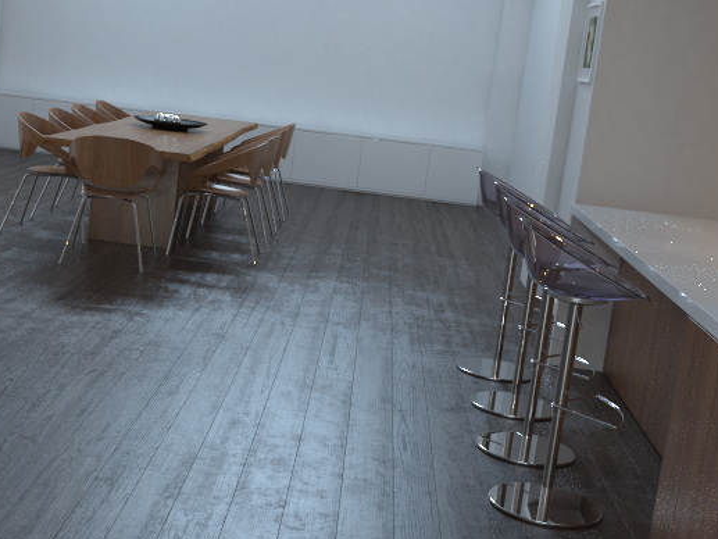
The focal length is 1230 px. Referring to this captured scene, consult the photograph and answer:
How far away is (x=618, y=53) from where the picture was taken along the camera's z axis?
301 inches

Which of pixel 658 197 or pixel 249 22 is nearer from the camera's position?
pixel 658 197

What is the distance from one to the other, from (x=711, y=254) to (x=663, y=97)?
277 cm

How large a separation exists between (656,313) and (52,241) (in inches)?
174

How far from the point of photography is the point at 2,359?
17.6 feet

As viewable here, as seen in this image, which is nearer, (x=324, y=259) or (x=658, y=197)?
(x=658, y=197)

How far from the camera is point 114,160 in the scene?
753 cm

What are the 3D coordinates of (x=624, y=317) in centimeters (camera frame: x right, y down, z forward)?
(131, 24, 624)

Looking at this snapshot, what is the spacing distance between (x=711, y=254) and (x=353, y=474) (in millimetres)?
1774

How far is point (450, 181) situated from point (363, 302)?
6.09m

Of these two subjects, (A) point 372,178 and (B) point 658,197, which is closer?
(B) point 658,197

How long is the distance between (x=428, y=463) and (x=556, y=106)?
14.0 ft

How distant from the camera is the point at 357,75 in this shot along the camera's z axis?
13.8m

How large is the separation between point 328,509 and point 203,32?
10.4 meters

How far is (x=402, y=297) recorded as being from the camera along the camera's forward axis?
7919 mm

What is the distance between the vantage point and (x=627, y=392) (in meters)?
5.98

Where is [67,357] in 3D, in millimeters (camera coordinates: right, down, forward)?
(-1325, 401, 5524)

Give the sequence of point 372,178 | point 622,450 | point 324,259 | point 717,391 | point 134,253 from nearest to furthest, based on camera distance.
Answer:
point 717,391
point 622,450
point 134,253
point 324,259
point 372,178

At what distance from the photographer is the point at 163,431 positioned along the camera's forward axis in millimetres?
4693

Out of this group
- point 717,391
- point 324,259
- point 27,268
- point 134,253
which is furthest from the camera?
point 324,259

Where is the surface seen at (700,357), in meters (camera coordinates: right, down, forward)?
(1.02, 0.26, 3.79)

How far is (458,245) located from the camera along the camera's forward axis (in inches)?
415

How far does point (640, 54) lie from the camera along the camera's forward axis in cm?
763
